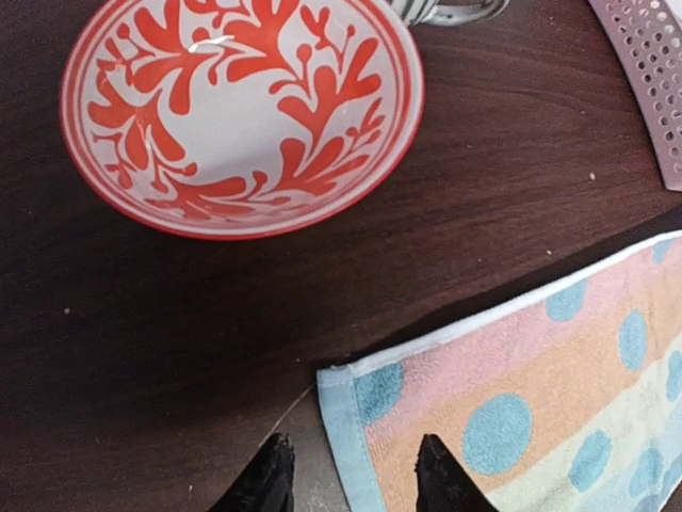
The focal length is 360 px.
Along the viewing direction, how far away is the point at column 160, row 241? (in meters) Looks like 0.13 meters.
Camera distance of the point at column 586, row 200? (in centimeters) Somewhere near 20 centimeters.
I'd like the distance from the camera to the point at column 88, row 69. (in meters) Roughly 0.08 meters from the viewpoint.
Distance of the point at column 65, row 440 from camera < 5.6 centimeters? No
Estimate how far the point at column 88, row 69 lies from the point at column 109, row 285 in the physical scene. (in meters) About 0.08 meters, straight-line.
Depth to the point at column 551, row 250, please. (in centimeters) The camera is 18 centimeters from the point at column 551, row 250.
